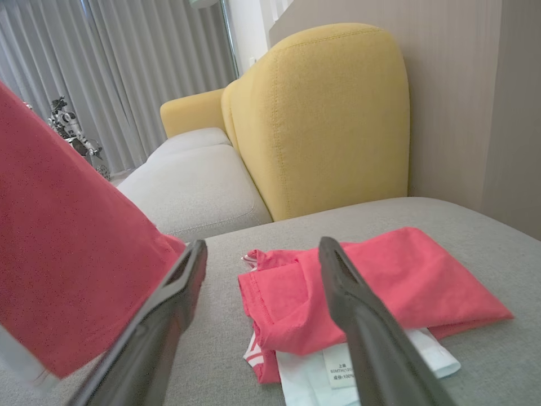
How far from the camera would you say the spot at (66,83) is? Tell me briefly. Somewhere near 10.5 ft.
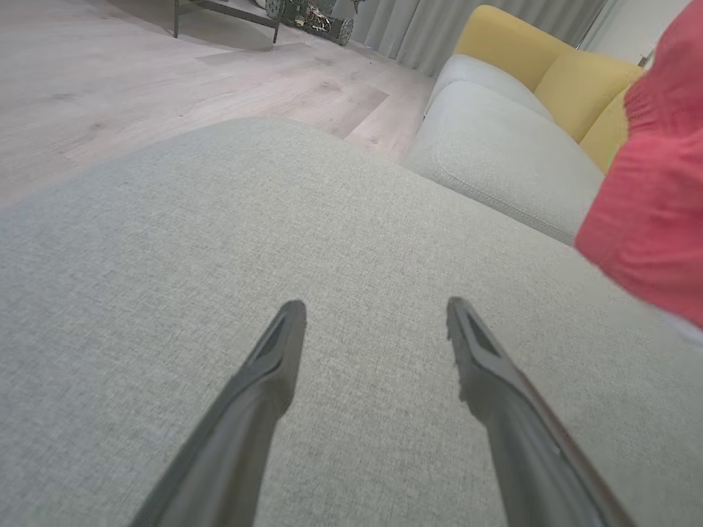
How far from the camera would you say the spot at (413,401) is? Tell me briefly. Somewhere near 0.6 ft.
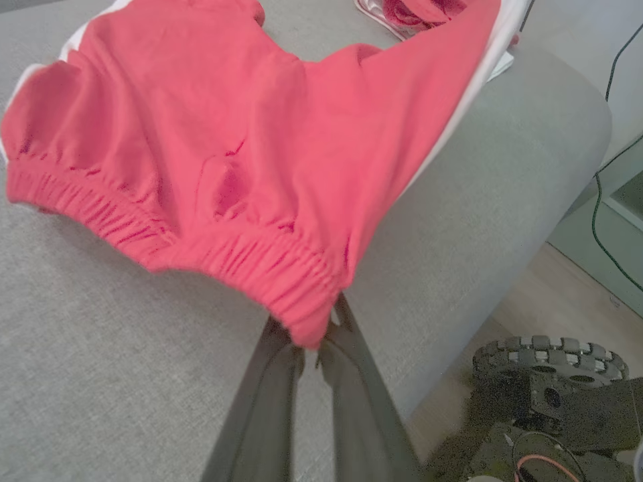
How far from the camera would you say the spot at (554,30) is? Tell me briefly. Somewhere near 2.5 ft.
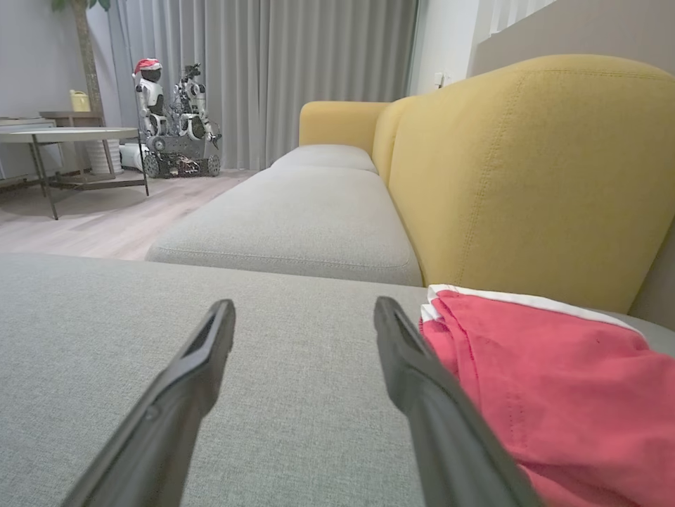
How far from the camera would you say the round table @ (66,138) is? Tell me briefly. Somewhere near 5.8 ft.
